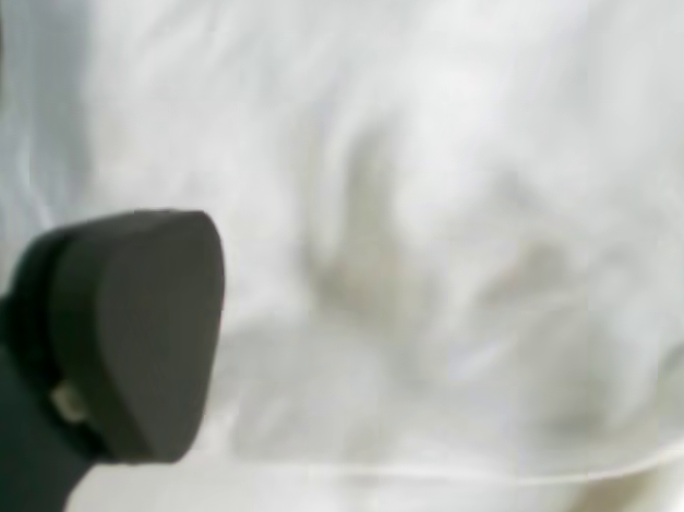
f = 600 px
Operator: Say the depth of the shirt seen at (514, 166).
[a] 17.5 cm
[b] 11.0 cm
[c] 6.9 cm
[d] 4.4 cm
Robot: a
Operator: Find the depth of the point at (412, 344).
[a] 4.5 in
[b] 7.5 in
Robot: b
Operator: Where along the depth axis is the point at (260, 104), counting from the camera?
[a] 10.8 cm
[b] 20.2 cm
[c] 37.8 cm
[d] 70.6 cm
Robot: b
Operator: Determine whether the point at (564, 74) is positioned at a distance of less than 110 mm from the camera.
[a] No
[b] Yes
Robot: a
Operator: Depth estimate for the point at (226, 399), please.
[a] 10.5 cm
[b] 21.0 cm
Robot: b
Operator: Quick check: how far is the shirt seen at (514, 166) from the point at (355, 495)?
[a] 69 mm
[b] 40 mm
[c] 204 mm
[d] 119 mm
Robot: d
